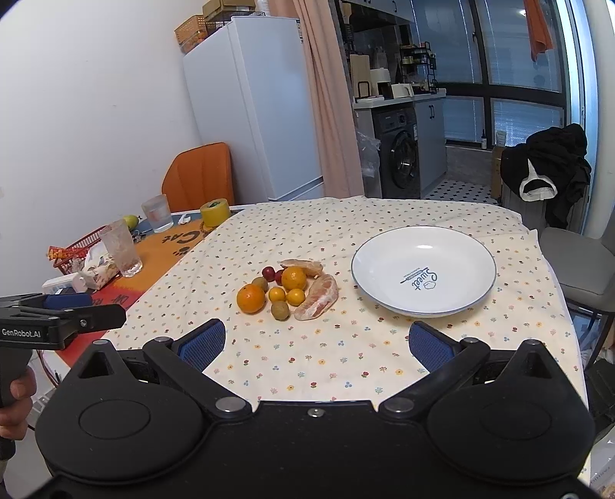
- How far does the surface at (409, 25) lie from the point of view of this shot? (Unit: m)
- 2.130m.
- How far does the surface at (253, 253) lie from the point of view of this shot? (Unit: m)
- 0.557m.
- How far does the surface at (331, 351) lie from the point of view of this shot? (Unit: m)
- 0.327m.
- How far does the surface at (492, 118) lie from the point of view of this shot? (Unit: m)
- 2.123m.
